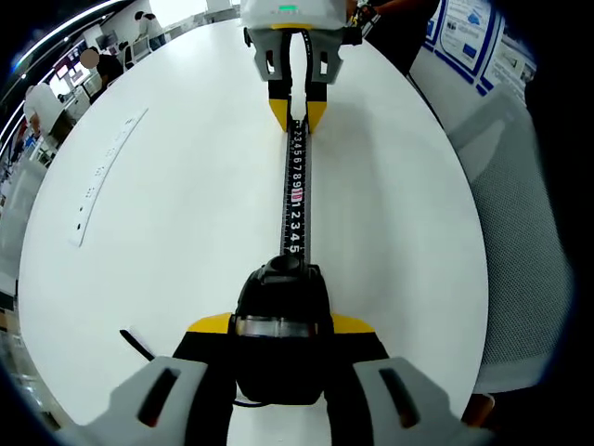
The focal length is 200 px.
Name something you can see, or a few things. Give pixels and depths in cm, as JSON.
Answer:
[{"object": "tape measure", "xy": [281, 297], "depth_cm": 8.0}]

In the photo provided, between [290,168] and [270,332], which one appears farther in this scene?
[290,168]

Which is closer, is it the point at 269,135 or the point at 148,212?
the point at 148,212

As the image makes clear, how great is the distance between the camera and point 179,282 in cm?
15.5

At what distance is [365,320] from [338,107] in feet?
0.902

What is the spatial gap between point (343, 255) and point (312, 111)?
0.502 ft

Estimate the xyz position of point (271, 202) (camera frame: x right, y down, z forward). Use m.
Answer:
(-0.016, -0.024, 0.185)

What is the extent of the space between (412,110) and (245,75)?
0.323 meters

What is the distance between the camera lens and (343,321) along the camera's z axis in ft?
0.296

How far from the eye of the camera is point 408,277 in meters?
0.156

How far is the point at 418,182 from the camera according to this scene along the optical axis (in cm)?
19.6

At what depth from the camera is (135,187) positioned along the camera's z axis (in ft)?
0.646

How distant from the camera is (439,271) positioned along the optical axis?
156 mm

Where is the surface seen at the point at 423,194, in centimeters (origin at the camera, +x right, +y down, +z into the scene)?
(16.0, -3.9, 19.0)

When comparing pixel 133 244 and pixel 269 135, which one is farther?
pixel 269 135

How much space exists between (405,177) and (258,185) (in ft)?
0.553

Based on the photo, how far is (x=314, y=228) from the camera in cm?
17.5

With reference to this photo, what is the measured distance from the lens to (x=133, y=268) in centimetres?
15.8
